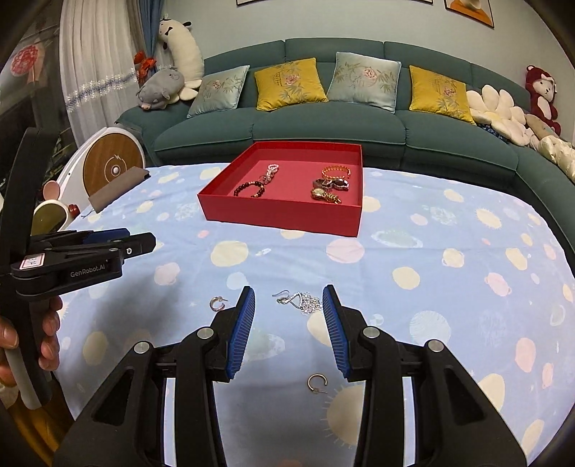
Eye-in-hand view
Prompt: Distance of the spot at column 156, row 185 relative to the spot at column 306, row 413? Use cm. Round it. Return JSON.
Response: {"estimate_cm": 57}

Prompt: Depth-wise, the spot at column 208, row 87 or the spot at column 156, row 185: which comes first? Return JSON.
Response: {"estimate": "spot at column 156, row 185"}

Prompt: Between the spot at column 223, row 350 and the spot at column 208, row 87, what's the distance? Use cm. Round it. Return JSON.
Response: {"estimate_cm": 165}

Prompt: Tell me whether the spot at column 306, row 413 is closer to the camera than the spot at column 436, row 246. Return JSON.
Response: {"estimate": true}

Prompt: The spot at column 164, row 154 — depth? Use cm. Round it. Return JSON.
Response: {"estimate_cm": 115}

Prompt: Which object has the greater depth, the spot at column 223, row 350 or the spot at column 307, row 317? Return JSON.
Response: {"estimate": "spot at column 307, row 317"}

